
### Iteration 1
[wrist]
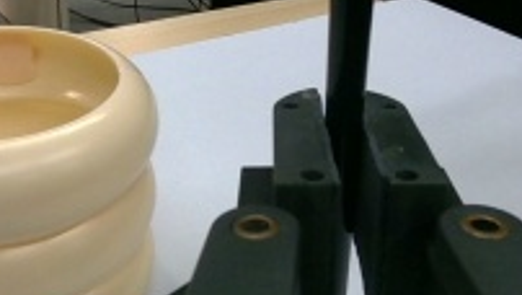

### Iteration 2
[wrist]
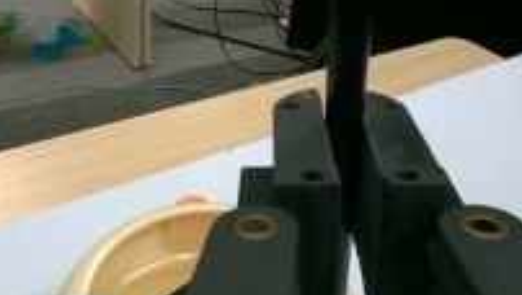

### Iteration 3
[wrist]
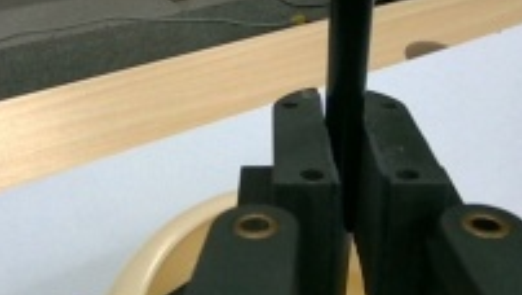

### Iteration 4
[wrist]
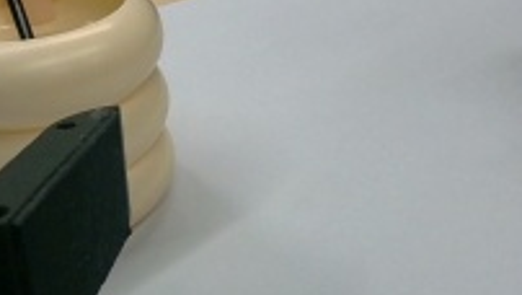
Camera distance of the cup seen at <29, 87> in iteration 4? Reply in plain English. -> Estimated at 19.7 centimetres.
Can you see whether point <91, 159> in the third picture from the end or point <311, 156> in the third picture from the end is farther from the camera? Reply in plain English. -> The farther one is point <91, 159> in the third picture from the end.
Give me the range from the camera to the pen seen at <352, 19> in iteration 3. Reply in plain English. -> 8.5 centimetres, roughly.
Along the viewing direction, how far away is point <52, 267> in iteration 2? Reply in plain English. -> That's 31.3 centimetres.
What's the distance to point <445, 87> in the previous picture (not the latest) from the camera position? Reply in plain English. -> Roughly 37.4 centimetres.
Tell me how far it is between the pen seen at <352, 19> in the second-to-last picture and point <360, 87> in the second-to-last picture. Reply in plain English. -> Around 1.2 centimetres.
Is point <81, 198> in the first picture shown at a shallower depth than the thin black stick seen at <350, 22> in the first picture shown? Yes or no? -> No.
